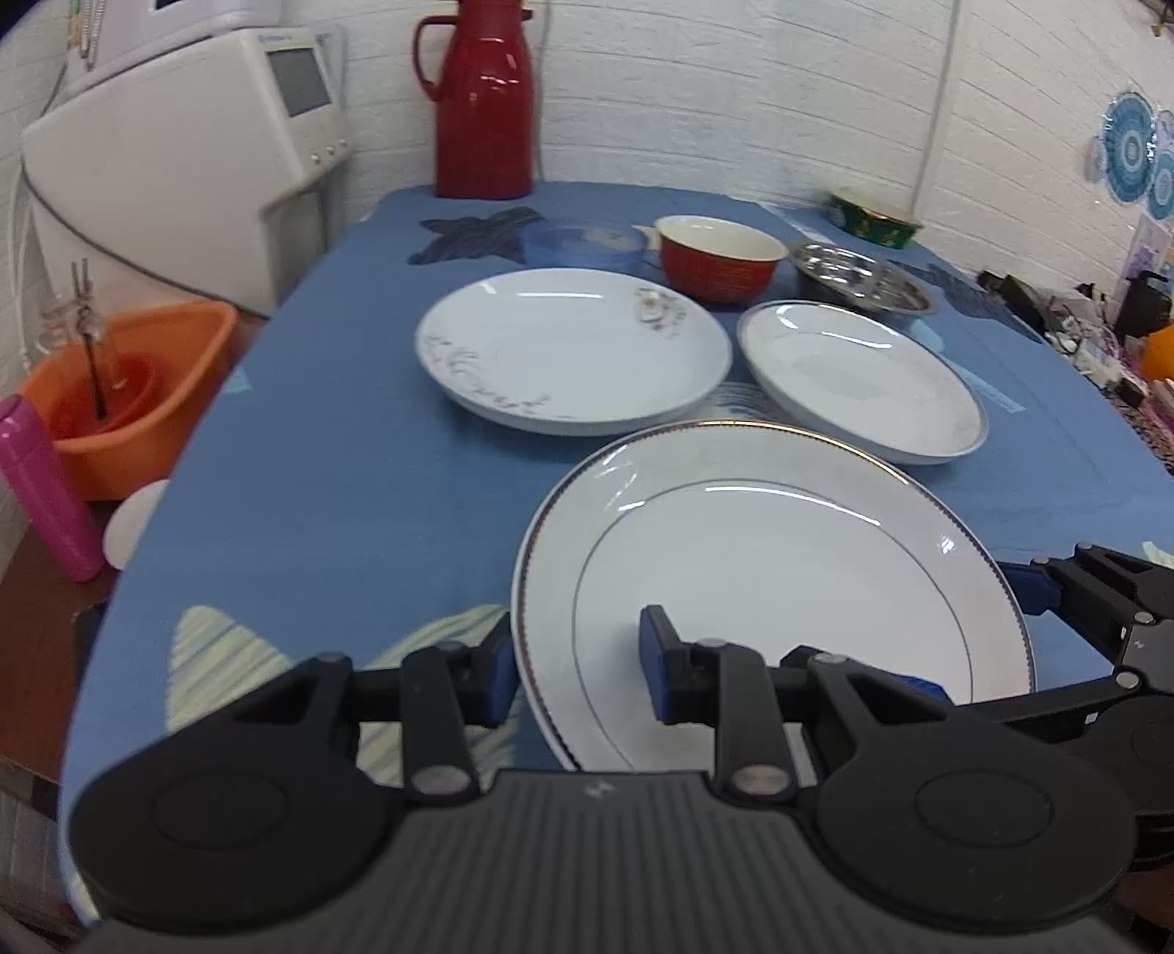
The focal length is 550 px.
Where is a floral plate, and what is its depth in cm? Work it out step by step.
Position in the image: (573, 349)
Endpoints: (415, 352), (733, 352)
Apparent size = 733 - 415 = 318 px
Physical size: about 17.8 cm
Depth = focal length * physical size / apparent size = 550 * 17.8 / 318 = 30.8 cm
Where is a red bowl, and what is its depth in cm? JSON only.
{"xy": [720, 257], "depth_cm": 36.7}
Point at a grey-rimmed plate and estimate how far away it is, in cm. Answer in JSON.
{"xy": [863, 382], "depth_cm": 35.2}
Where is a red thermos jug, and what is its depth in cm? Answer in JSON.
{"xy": [485, 103], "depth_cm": 54.6}
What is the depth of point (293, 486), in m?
0.240
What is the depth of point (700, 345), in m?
0.328
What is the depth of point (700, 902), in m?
0.041
